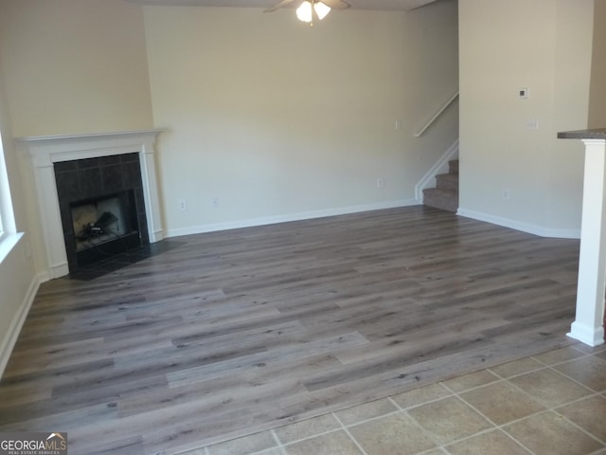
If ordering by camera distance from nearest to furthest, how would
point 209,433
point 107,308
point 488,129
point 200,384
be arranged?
point 209,433 < point 200,384 < point 107,308 < point 488,129

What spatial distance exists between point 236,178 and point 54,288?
8.30 feet

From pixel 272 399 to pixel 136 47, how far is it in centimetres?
428

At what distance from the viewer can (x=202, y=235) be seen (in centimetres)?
597

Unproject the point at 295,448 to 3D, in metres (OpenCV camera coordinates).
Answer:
(-0.03, 0.93, 2.12)

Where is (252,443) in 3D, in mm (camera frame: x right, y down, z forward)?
(-218, 926, 2164)

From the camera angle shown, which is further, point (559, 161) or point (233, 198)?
point (233, 198)

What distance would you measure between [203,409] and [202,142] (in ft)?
13.2

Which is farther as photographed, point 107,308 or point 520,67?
point 520,67

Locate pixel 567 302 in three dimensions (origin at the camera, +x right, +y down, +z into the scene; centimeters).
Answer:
(182, 52, 347)

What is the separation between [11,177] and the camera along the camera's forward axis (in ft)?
12.9

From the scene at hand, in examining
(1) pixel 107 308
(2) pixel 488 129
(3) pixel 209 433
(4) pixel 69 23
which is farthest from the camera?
(2) pixel 488 129

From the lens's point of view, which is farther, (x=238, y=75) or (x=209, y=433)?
(x=238, y=75)

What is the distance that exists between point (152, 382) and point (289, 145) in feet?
13.5

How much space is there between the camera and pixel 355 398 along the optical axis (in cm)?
245

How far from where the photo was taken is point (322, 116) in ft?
21.1

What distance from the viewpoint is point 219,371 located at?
9.10 ft

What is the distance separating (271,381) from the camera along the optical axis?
8.68 ft

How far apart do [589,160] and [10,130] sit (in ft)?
14.0

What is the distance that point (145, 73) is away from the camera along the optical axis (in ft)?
17.9

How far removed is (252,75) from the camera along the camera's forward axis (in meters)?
5.96

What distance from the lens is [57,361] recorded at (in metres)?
2.97

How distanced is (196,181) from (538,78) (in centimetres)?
384
